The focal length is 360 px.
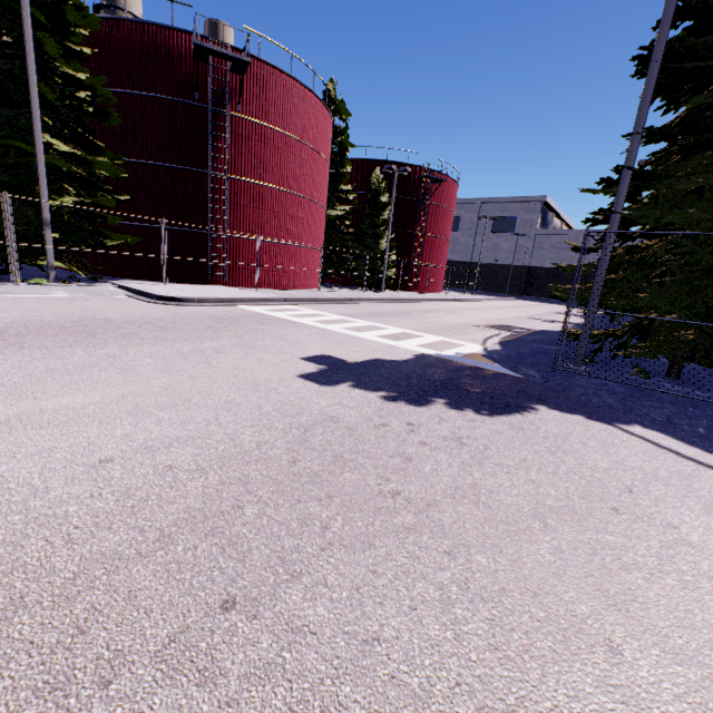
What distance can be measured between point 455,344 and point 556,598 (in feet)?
29.5

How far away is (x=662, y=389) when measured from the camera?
25.0ft

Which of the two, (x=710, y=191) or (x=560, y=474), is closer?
(x=560, y=474)

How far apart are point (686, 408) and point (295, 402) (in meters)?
7.00

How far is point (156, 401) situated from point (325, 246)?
2981 centimetres

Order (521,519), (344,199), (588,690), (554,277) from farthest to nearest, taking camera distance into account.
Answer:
1. (554,277)
2. (344,199)
3. (521,519)
4. (588,690)

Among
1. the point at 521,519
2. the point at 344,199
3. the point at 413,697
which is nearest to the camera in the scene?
the point at 413,697

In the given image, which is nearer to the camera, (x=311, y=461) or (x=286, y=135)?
(x=311, y=461)

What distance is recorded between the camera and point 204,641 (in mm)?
1851

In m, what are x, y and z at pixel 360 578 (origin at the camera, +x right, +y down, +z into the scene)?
(0.03, 1.45, 2.32)

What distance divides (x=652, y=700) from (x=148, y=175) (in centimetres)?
2370

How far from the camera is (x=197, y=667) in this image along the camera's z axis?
68.1 inches

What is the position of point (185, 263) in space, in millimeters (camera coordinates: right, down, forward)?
(-9609, -5227, 20031)

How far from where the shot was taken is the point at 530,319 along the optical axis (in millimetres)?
22297

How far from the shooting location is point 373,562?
2.46m

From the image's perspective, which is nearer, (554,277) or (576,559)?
(576,559)

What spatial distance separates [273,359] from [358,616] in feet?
18.5

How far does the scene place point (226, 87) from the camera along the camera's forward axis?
18422 millimetres

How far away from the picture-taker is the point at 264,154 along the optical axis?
2058 centimetres

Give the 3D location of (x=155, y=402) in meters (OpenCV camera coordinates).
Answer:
(-2.61, 0.60, 4.63)

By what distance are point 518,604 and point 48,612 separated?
271 centimetres

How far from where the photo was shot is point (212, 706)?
62.4 inches

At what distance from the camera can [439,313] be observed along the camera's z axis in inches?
781
